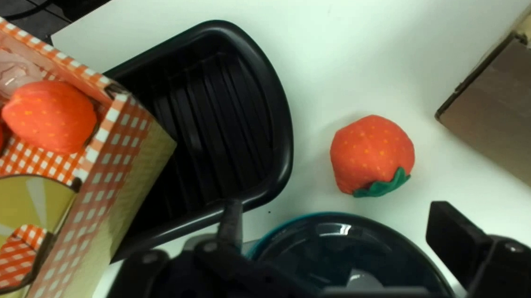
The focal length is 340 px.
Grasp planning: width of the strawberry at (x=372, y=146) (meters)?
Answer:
0.054 meters.
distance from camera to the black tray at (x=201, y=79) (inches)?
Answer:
11.8 inches.
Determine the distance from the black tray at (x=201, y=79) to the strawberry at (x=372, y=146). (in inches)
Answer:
6.4 inches.
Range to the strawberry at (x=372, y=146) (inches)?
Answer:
8.6 inches.
